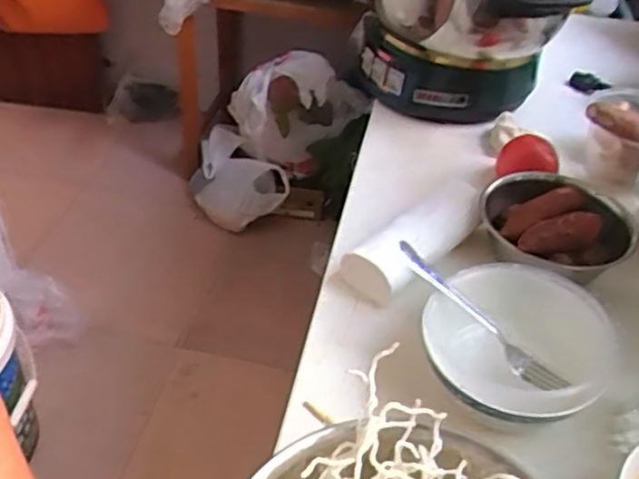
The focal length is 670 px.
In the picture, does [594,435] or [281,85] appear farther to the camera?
[281,85]

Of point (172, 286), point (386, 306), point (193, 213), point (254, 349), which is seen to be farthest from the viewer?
point (193, 213)

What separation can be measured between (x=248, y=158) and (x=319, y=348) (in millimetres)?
1456

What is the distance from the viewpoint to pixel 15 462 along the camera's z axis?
0.295 meters

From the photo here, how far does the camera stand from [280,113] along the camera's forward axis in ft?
6.573

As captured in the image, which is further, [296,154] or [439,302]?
[296,154]

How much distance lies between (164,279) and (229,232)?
25.4 cm

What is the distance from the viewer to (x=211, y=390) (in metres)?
1.546

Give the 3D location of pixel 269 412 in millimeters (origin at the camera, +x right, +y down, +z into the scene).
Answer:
(-112, 384, 1481)

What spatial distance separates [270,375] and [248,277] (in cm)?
35.2

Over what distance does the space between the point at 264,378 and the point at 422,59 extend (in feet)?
3.012

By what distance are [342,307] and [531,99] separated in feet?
1.624

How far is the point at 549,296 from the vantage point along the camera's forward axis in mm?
576

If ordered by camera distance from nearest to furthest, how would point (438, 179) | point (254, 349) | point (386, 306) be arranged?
point (386, 306)
point (438, 179)
point (254, 349)

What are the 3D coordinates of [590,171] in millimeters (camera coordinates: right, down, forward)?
(349, -87, 858)

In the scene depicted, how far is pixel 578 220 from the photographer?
0.692 metres

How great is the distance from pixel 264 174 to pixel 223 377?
0.660 metres

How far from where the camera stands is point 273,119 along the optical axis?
2069 millimetres

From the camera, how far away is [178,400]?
152.6 centimetres

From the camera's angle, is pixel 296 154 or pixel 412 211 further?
pixel 296 154

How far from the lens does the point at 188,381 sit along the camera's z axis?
156.7 centimetres

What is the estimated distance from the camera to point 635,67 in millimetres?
1211

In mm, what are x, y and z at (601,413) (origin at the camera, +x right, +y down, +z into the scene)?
(238, 147, 562)
